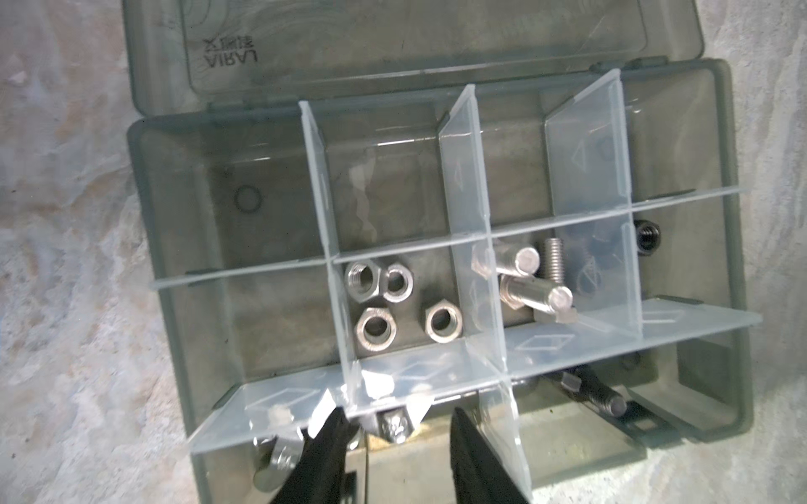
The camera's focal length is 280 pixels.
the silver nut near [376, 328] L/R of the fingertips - left
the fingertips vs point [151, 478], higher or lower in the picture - higher
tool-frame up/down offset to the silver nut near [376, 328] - 31 mm down
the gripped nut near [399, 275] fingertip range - 96 mm
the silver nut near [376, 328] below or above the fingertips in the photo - above
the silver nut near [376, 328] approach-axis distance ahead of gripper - 82 mm
